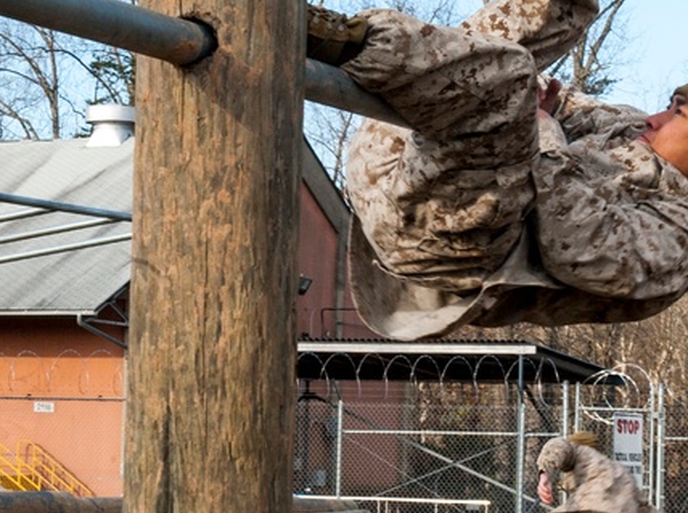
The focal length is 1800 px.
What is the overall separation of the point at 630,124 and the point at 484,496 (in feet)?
77.1

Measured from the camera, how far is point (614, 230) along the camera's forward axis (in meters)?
3.36

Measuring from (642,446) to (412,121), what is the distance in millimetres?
16695

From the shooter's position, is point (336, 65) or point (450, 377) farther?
point (450, 377)

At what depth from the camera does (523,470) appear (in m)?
21.6

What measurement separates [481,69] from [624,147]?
66 centimetres

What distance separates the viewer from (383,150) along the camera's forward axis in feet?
11.1

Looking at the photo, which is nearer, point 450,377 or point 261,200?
point 261,200

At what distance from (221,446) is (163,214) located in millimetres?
342

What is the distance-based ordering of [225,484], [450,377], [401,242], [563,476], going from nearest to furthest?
[225,484] < [401,242] < [563,476] < [450,377]

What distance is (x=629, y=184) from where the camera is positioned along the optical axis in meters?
3.46

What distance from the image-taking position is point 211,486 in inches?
101

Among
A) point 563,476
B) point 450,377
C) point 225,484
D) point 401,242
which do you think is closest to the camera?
point 225,484

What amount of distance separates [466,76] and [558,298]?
0.66 meters

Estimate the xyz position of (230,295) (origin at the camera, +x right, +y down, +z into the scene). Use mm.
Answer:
(-160, 54, 2580)

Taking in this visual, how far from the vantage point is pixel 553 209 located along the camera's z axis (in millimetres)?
3302

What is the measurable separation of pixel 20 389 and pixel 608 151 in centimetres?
2567

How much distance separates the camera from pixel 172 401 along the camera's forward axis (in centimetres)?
259

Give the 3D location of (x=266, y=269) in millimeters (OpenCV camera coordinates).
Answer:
(-111, 18, 2602)

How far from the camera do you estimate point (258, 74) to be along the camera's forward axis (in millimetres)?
2609

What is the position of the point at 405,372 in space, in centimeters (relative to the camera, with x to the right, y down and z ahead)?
(92, 172, 2687)

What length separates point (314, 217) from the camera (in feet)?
103

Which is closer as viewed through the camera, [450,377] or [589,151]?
[589,151]
